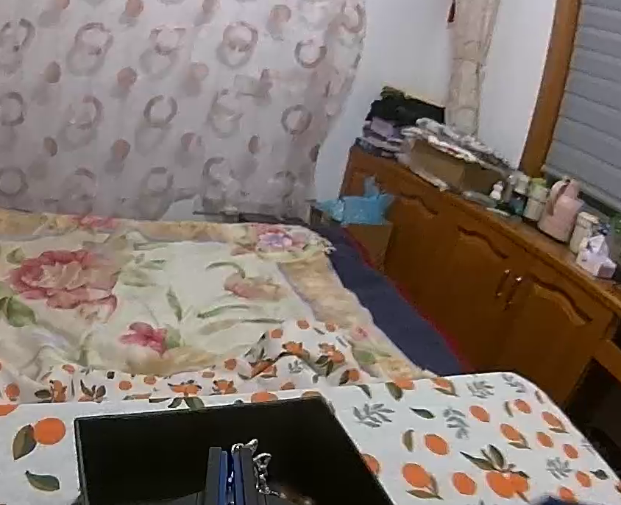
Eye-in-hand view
Kindly provide the distance between the floral bedspread at pixel <99, 283> and the sheer curtain at pixel <99, 48>. Tell me briefly.
About 1.21 metres apart.

I'd like to know the distance between point <493, 160> and the wooden cabinet at pixel <488, 259>. Tell me briefly.
Best guess: 0.47 metres.

Is point <64, 179> more remote from the camera than point <8, 313>?
yes

How far does the camera sit from the sheer curtain at pixel <99, 48>? Tell me briefly.
1.59 metres or so.

is the wooden cabinet at pixel <488, 259> further away than 3 metres from cam
no

What's the depth to the floral bedspread at pixel <99, 283>? Answer in a sentence.
I'd estimate 0.92 metres.

What's the depth of point <297, 15> in this frame? Tell me briefly.
1.89 metres, roughly.

For point <288, 291> and point <493, 160>, which is farther from the camera? Answer in a sentence.
I think point <493, 160>.

